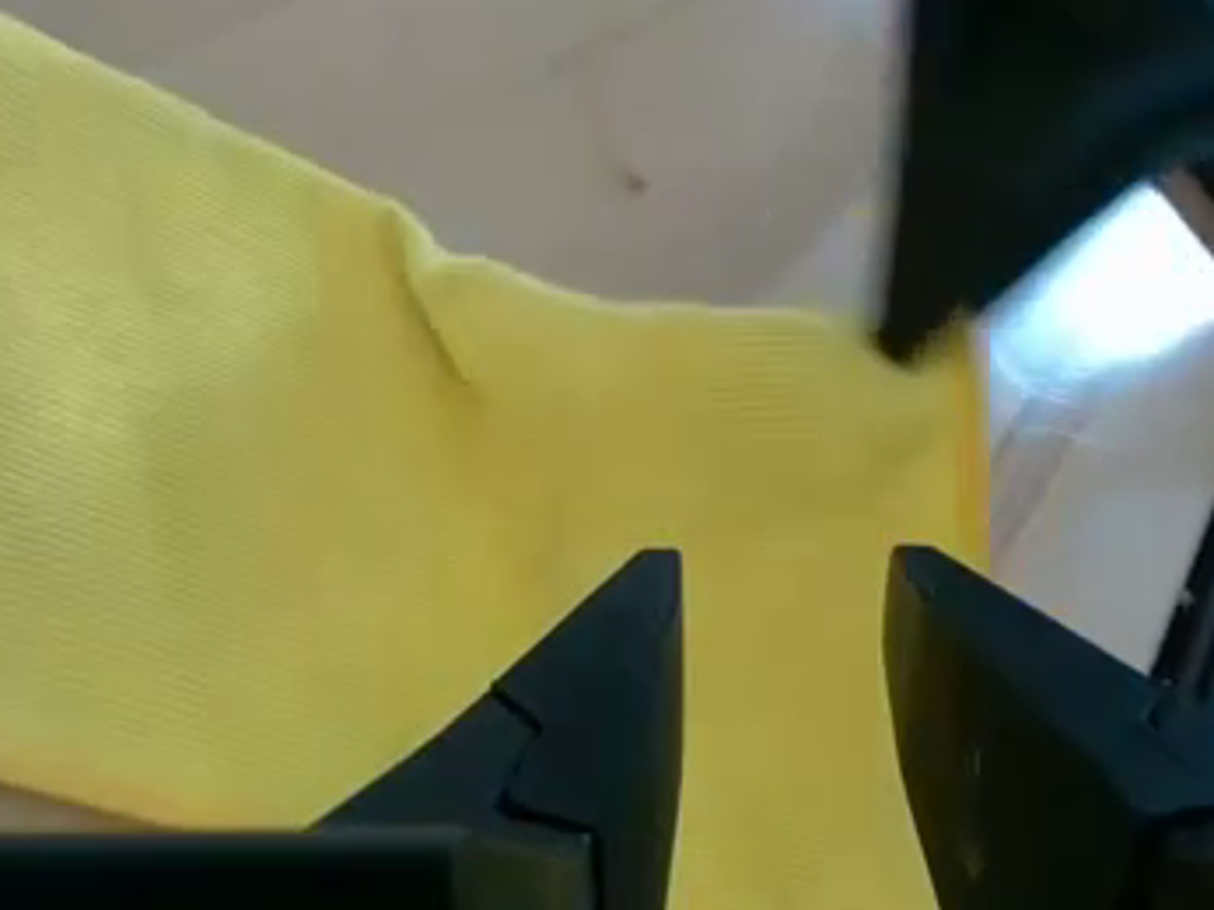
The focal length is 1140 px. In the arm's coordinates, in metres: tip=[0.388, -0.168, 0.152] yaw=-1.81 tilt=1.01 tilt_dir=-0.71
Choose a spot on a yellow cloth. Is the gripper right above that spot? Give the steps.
Yellow cloth: at (113, 467)
Going straight down, the gripper lands at: (251, 822)
Offset right in the image ≈ -0.040 m
Offset up in the image ≈ 0.065 m
Image right, in the arm's axes = (cos(yaw), sin(yaw)) = (cos(-1.81), sin(-1.81)) = (-0.237, -0.972)
Image up, in the arm's axes = (-sin(yaw), cos(yaw)) = (0.972, -0.237)
Move = offset right × image right + offset up × image up = -0.040 × (-0.237, -0.972) + 0.065 × (0.972, -0.237) = (0.073, 0.023) m
Target = tip + move = (0.388, -0.168) + (0.073, 0.023) = (0.461, -0.145) m
Length of the move = √(0.073² + 0.023²) = 0.077 m
Lined up (within 0.02 m)? 0.077 ≥ 0.02, so no
